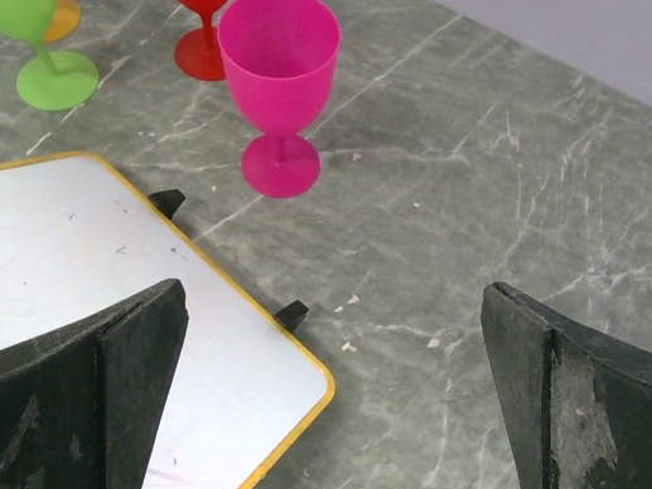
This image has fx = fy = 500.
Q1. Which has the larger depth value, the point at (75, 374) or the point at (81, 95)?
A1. point at (81, 95)

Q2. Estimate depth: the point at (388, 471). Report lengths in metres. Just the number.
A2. 0.383

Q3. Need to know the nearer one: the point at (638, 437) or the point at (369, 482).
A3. point at (638, 437)

